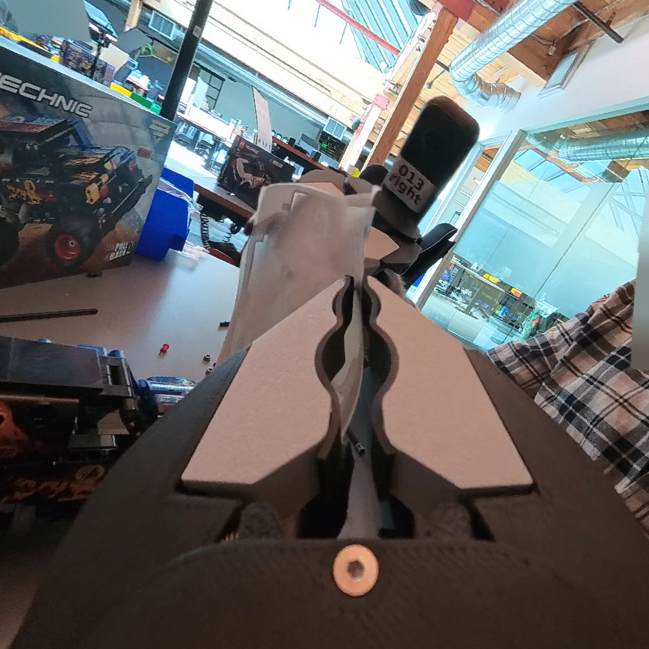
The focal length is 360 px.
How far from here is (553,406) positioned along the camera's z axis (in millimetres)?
369

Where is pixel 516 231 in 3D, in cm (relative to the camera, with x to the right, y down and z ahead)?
(218.4, -104.8, 382.9)

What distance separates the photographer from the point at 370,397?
459 mm

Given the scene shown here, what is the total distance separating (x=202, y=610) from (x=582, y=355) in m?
0.452

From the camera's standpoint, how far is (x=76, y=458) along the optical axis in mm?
181

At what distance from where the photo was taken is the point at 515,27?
104.10 inches

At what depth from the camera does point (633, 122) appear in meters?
2.998

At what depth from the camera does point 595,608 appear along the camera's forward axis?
0.043 meters

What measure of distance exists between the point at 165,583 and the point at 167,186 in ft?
2.210

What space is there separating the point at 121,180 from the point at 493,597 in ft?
1.560

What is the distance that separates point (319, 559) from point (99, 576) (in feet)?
0.105

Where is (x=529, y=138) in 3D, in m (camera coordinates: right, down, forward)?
(2.332, -2.093, 3.802)

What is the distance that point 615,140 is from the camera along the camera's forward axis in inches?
124.09

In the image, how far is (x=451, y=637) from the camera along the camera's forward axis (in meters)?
0.043

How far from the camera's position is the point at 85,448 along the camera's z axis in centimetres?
18.0

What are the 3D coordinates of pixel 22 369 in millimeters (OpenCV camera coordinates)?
(-124, 18, 166)

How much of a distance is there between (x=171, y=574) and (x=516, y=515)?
0.052m
